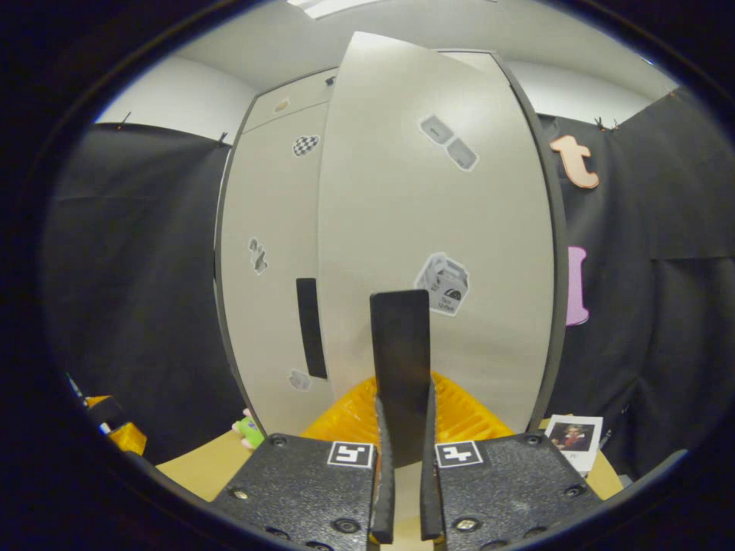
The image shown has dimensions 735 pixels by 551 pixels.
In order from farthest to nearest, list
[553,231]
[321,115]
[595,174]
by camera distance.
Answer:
[595,174], [321,115], [553,231]

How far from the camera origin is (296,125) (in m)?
0.332

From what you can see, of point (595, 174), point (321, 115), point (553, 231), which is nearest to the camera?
point (553, 231)

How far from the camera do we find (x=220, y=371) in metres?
0.936

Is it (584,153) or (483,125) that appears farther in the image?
(584,153)

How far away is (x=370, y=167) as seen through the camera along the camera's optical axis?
0.801ft

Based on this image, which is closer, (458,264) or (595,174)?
(458,264)

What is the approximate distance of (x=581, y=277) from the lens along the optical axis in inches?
23.70

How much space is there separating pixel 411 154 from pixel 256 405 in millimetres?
542

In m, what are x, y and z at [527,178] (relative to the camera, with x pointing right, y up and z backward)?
(0.171, 0.125, -0.210)

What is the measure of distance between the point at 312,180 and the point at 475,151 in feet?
0.712

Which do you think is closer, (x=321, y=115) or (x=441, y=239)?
(x=441, y=239)

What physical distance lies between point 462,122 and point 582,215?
738mm

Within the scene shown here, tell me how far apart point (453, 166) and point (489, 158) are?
1.79 inches

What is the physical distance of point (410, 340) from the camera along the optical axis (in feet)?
0.393

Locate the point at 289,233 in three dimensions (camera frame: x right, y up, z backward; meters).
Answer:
(-0.112, 0.068, -0.331)

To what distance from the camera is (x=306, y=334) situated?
0.954 ft

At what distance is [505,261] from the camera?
21.3 centimetres

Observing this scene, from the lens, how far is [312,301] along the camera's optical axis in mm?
283

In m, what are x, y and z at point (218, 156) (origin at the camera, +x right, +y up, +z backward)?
(-0.787, 0.678, -0.941)

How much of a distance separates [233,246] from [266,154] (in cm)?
18.4

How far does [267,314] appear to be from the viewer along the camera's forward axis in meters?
0.349

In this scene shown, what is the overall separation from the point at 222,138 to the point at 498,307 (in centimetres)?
141.8
